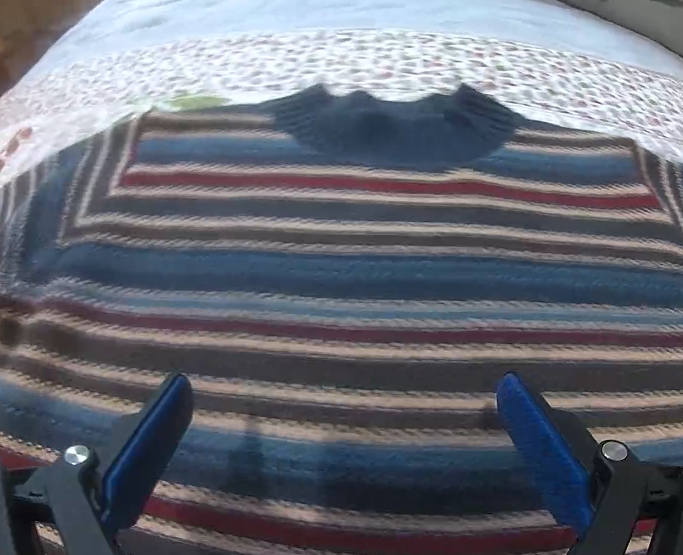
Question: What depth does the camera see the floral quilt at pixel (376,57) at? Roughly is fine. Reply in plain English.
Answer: The camera sees the floral quilt at pixel (376,57) at a depth of 0.34 meters.

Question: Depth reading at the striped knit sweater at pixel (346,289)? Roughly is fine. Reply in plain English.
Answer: The depth of the striped knit sweater at pixel (346,289) is 0.19 meters.

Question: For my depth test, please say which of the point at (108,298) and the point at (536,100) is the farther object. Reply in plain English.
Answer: Of the point at (108,298) and the point at (536,100), the camera is farther from the point at (536,100).

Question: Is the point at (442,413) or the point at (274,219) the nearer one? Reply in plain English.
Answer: From the camera's viewpoint, the closer of the point at (442,413) and the point at (274,219) is the point at (442,413).

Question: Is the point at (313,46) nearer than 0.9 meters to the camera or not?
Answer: yes

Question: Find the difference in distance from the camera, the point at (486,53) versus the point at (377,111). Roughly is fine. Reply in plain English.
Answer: Subtracting the depth of the point at (377,111) from that of the point at (486,53) gives 0.07 meters.

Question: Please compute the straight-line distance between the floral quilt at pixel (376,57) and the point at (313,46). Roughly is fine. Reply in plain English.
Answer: The distance of the floral quilt at pixel (376,57) from the point at (313,46) is about 0.08 meters.

